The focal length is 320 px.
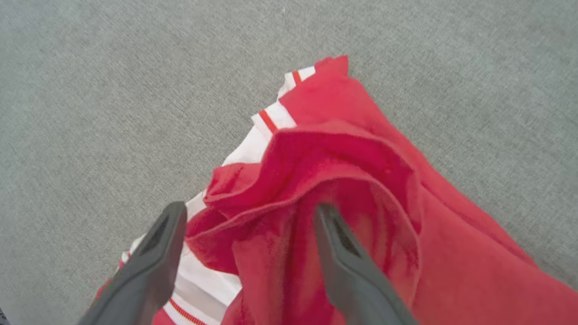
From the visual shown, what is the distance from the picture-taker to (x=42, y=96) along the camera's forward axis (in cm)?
22.0

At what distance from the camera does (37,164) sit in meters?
0.21

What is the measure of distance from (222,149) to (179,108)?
41 millimetres

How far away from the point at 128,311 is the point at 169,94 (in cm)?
16.5

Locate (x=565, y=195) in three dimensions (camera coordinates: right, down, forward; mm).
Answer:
(134, 16, 173)

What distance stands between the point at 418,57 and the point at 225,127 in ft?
0.39

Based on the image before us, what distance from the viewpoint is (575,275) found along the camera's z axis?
0.16 metres

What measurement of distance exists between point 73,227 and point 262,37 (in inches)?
6.98

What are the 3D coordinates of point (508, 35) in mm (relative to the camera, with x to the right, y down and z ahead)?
(126, -74, 199)

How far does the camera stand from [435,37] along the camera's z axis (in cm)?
20.0

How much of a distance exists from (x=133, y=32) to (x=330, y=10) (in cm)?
13.8

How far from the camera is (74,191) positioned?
0.20 meters

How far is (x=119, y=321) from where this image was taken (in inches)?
2.46

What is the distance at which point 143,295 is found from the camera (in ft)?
0.23

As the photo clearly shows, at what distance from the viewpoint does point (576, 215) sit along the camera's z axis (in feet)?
0.56

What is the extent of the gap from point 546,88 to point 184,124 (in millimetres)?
205

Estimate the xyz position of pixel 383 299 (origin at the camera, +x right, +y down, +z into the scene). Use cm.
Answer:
(2.1, 3.0, 7.5)

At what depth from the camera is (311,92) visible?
174mm
